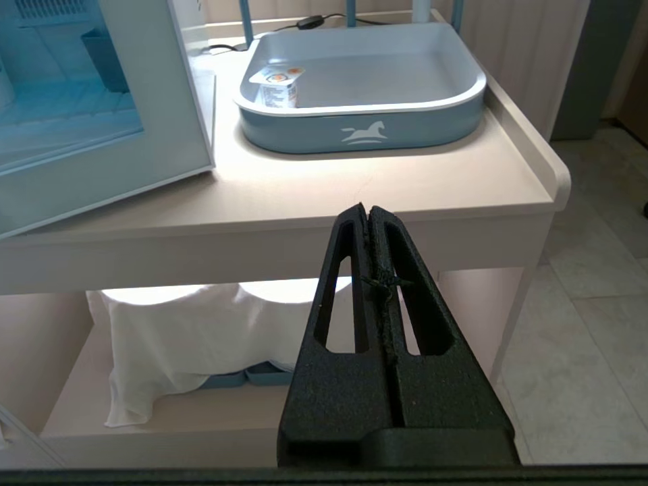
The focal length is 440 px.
The front-to-back separation from the spot at pixel (279, 187) back to the spot at pixel (224, 42) is 424 millimetres.
Along the camera's viewing axis, the spot at pixel (257, 257) is 499 millimetres out.
From the camera's viewpoint, the farther of the spot at pixel (511, 376) and the spot at pixel (639, 249) is the spot at pixel (639, 249).
The camera is separated from the spot at pixel (60, 207) by 466 millimetres.
The distance of the spot at pixel (639, 249) from the spot at pixel (257, 257) is about 1645 millimetres.
